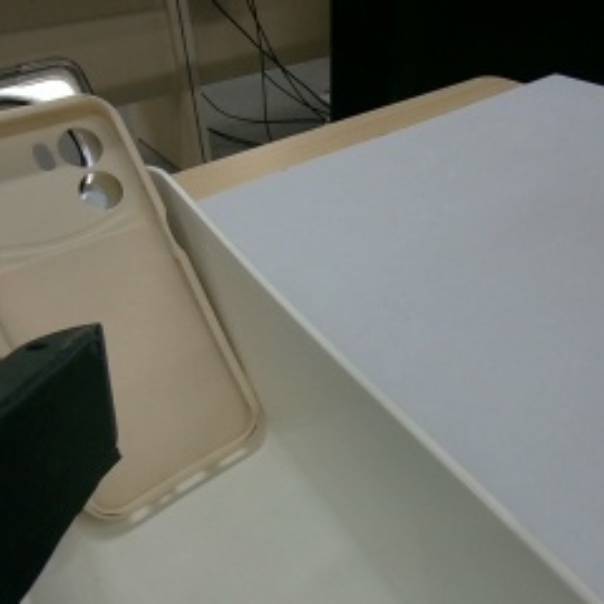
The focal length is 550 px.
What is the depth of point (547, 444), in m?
0.248
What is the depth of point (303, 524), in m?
0.218
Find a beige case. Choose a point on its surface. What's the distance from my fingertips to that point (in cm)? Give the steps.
Where the fingertips would meet: at (380, 338), depth ≈ 11.4 cm
Beige case: at (33, 179), depth ≈ 22.8 cm
Ahead = object depth − fingertip depth = 22.8 − 11.4 = 11.4 cm
Right of the fingertips ≈ -13.6 cm
Down from the fingertips ≈ -5.9 cm
Straight-line distance = √(ahead² + right² + down²) = √(11.4² + (-13.6)² + (-5.9)²) = 18.7 cm
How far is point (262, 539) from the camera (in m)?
0.214
